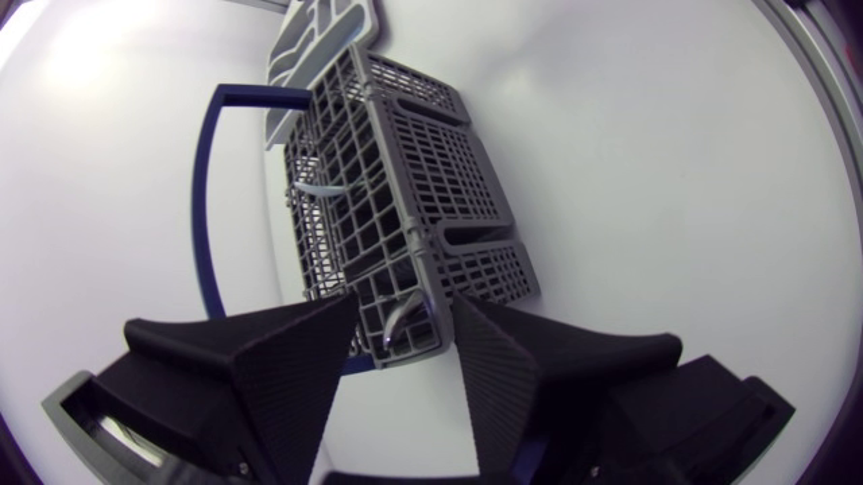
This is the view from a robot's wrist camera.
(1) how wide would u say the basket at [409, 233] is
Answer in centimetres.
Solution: 17.5 cm
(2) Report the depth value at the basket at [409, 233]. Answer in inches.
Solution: 5.9 in
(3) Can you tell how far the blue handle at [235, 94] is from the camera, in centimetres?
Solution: 18.9 cm
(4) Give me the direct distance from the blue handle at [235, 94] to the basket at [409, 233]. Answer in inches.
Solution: 6.8 in
